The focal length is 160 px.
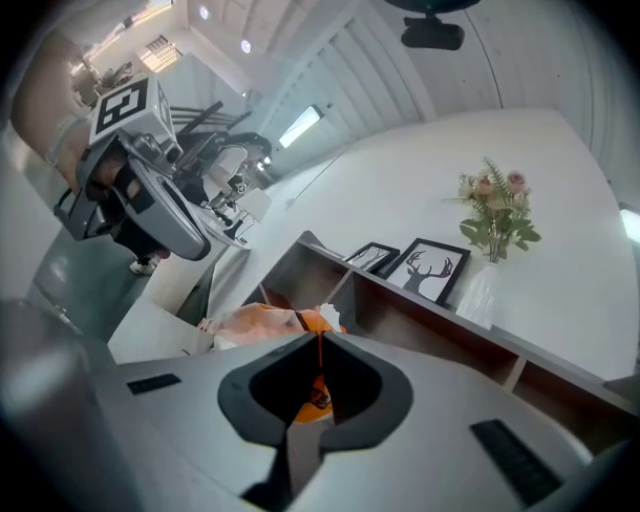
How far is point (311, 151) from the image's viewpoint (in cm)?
263.3

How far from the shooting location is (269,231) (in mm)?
1447

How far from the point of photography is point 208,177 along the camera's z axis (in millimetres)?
1028

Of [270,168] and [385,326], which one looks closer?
[385,326]

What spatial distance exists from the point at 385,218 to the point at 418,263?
27.8 centimetres

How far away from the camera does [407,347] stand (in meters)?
0.279

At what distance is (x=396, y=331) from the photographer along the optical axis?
31.6 cm

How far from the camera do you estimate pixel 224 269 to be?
168.8 centimetres

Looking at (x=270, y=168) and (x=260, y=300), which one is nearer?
(x=260, y=300)

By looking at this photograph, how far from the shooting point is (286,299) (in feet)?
2.029

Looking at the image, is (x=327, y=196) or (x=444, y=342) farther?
(x=327, y=196)

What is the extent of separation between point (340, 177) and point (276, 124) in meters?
2.174

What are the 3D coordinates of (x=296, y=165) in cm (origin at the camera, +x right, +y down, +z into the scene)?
(-52.3, -198.5, 318.4)

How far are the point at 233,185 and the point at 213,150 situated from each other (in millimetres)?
331

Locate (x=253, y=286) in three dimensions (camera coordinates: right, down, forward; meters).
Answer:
(-0.407, 0.189, 0.924)

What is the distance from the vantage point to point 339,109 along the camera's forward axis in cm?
166.9

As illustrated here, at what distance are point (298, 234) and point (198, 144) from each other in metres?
1.040

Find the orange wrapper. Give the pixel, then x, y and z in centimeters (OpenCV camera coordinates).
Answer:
(271, 323), at (-4.2, 5.8, 12.7)
